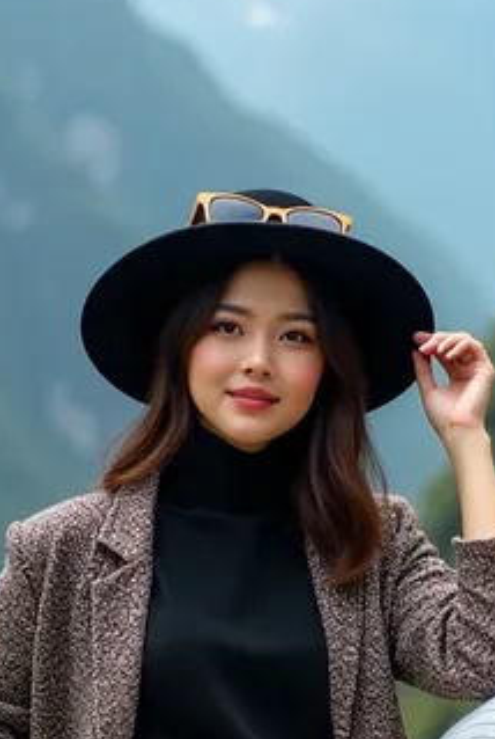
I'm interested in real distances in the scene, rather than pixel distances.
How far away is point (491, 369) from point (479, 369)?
0.06ft

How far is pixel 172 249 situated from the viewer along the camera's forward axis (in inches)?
117

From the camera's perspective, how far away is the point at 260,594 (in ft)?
9.57

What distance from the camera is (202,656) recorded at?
9.22 ft

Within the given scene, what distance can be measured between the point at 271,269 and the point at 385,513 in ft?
1.43

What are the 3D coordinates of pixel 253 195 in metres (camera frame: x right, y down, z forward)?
(0.01, -0.28, 3.03)

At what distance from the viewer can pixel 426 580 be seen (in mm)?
2979

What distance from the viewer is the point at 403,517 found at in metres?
3.09

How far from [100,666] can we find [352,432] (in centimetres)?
56

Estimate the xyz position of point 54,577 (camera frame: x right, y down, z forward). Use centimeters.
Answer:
(-30, 33, 293)

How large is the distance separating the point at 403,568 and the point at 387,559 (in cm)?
4

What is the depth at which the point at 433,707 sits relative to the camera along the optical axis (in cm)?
3356

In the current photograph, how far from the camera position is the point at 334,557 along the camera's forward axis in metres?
2.95

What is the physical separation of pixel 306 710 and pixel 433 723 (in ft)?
94.8

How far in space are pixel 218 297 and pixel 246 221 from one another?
0.13 meters

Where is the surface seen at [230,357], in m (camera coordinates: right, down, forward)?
(-0.03, -0.02, 2.95)

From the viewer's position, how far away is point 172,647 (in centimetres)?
282

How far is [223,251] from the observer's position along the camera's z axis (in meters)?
2.99
